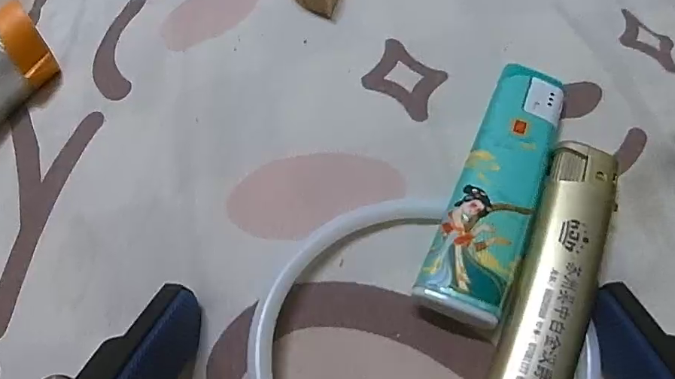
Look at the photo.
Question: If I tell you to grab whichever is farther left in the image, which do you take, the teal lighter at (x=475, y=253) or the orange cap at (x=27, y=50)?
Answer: the orange cap

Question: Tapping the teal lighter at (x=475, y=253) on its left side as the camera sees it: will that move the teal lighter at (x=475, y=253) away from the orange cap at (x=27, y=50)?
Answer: yes

